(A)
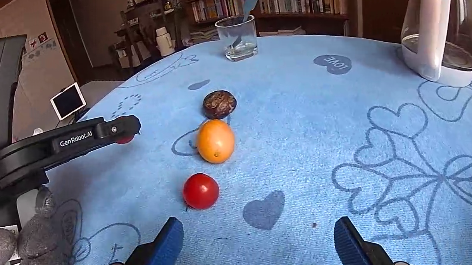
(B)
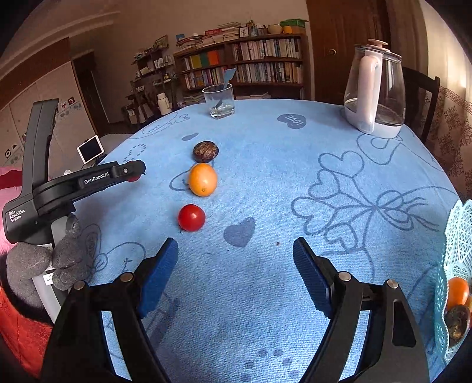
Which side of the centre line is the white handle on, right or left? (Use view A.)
right

